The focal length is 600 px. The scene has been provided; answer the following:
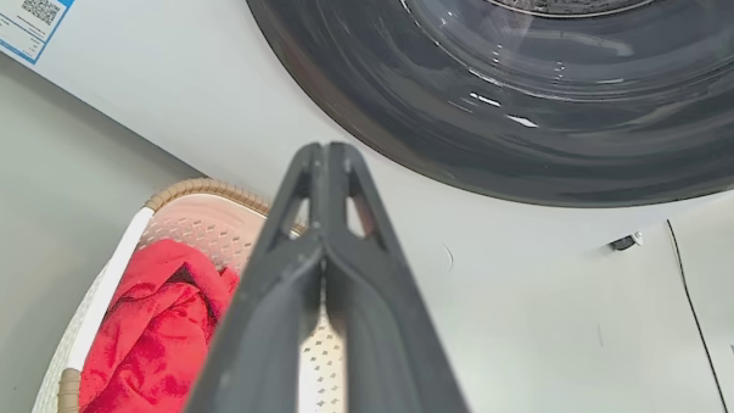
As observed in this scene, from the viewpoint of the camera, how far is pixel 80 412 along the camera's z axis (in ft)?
1.21

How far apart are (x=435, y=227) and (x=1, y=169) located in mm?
407

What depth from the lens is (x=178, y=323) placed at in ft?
1.38

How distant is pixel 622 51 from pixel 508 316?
0.58m

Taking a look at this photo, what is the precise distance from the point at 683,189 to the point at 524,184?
4.96 inches

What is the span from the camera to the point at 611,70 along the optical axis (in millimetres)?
464

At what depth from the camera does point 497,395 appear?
866 mm

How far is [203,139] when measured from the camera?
21.78 inches

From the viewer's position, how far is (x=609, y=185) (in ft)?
1.64

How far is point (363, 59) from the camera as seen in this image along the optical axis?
425 mm

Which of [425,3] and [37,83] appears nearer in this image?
[425,3]

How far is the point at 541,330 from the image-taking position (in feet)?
3.34

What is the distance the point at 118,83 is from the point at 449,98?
0.958 feet

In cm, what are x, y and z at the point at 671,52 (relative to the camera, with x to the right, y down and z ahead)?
(22.7, -11.4, 44.9)

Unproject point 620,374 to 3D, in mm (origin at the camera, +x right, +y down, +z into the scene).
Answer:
(459, 303, 1152)

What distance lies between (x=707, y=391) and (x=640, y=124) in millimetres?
1182

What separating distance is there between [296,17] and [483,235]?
1.036ft

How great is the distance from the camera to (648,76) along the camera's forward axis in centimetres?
45.6

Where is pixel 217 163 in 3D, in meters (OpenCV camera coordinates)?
(-0.147, -0.042, 0.577)
